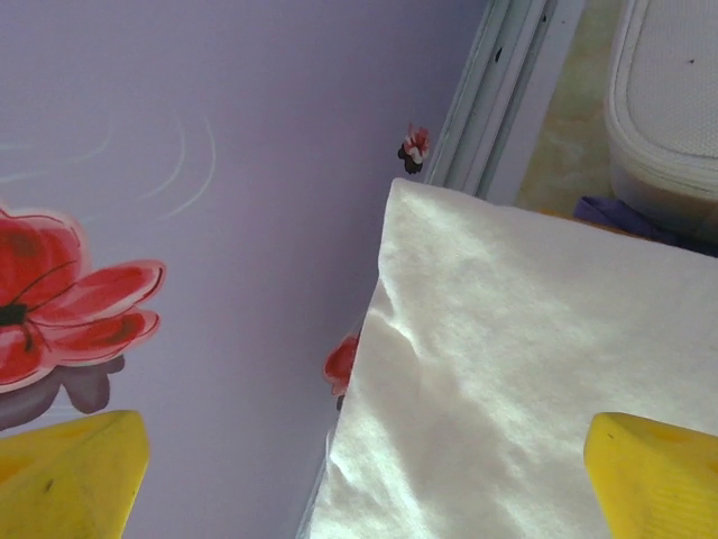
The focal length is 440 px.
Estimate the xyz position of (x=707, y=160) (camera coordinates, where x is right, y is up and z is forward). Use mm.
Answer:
(131, 41, 164)

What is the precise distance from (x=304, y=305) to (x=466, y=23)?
0.239m

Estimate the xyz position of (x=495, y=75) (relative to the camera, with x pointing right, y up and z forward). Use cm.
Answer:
(10.3, 14.7, 33.3)

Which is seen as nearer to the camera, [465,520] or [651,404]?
[651,404]

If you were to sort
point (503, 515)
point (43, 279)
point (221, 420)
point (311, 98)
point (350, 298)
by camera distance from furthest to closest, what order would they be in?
point (350, 298), point (221, 420), point (311, 98), point (503, 515), point (43, 279)

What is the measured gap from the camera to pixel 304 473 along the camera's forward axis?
0.345 metres

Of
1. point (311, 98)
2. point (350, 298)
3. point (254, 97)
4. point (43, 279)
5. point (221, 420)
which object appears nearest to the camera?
point (43, 279)

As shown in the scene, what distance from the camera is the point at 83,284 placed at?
0.550 ft

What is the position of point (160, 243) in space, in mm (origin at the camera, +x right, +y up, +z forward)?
(-85, 11, 188)

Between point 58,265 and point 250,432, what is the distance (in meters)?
0.163

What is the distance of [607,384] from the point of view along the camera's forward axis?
6.45 inches

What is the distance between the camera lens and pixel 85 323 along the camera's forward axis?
173mm

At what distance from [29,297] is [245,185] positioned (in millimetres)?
99

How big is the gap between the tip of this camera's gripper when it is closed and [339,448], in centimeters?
13.7

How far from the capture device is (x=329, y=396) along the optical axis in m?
0.337

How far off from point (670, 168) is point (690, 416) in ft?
0.304

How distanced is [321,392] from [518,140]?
228mm

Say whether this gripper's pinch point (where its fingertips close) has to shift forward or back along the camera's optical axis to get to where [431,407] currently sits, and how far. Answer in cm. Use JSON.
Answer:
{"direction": "forward", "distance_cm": 10.6}

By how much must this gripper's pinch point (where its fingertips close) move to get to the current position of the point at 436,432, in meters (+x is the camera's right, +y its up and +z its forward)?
(0.034, -0.044, 0.103)

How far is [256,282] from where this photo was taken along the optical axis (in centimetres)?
24.0

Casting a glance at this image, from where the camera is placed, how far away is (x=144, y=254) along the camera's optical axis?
0.183 m

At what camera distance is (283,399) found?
0.961 feet

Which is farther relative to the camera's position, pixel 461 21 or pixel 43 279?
pixel 461 21

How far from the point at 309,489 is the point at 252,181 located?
10.45 inches

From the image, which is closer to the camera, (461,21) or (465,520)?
(465,520)

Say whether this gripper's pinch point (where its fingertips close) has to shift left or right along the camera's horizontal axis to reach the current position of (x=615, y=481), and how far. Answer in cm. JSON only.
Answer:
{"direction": "right", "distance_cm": 4.8}

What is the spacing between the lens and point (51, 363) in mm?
167
